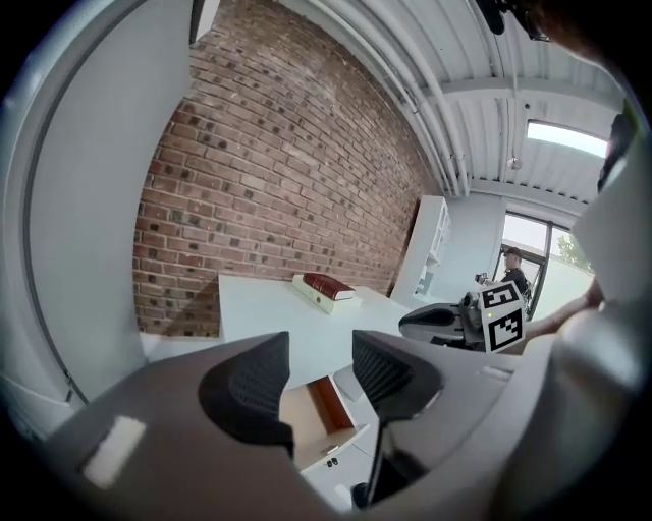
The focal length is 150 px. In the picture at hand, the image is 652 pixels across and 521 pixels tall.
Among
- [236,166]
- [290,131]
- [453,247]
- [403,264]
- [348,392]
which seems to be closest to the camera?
[236,166]

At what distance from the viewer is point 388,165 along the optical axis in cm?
118.4

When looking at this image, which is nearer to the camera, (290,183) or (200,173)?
(200,173)

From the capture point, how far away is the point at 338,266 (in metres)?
1.144

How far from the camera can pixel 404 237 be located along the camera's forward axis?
170.5cm

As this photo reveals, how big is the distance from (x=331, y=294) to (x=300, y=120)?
91.3cm

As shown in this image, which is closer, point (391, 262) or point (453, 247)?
point (391, 262)

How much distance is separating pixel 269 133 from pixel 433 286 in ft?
10.310

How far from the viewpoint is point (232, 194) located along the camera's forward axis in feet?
1.998

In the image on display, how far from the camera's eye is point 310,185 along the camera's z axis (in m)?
0.823

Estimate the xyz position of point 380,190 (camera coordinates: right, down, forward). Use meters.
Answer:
(0.490, -0.572, 1.203)

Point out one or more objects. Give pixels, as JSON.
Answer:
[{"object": "drawer", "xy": [315, 412]}]

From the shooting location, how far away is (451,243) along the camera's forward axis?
7.652 ft

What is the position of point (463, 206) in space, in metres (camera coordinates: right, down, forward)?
(2.645, -0.981, 2.231)

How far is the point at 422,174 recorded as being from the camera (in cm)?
163.7

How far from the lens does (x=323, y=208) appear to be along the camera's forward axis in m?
0.921

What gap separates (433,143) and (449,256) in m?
1.931

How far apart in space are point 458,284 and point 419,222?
1.613 meters
